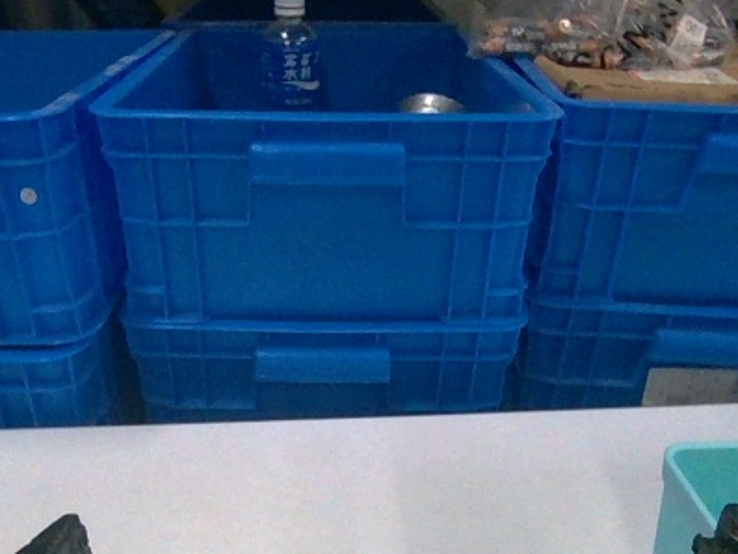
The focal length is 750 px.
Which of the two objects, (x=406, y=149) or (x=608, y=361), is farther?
(x=608, y=361)

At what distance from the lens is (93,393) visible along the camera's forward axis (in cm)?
55.4

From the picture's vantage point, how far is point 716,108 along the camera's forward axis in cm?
55.9

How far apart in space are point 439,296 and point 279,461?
6.79 inches

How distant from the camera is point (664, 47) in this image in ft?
2.510

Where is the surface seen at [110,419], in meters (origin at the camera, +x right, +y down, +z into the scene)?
(-0.206, 0.114, 0.585)

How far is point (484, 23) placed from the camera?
780 millimetres

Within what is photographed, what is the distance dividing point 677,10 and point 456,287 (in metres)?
0.409

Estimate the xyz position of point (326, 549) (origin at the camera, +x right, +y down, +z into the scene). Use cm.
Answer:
(-2.5, 16.1, 43.2)

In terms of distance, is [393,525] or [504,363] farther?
[504,363]

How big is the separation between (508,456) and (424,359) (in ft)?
0.356

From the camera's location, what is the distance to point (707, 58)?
78.4 centimetres

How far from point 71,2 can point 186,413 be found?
97.5 cm

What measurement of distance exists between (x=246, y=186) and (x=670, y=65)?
1.535 feet

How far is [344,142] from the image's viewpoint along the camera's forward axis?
0.506 m

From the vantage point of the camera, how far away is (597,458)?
515 millimetres

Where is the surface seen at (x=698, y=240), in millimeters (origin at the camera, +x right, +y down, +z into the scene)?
(255, -27, 601)

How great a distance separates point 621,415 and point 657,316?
10.2cm

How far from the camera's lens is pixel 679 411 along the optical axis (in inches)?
22.49

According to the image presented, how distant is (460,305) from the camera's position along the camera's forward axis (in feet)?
1.883
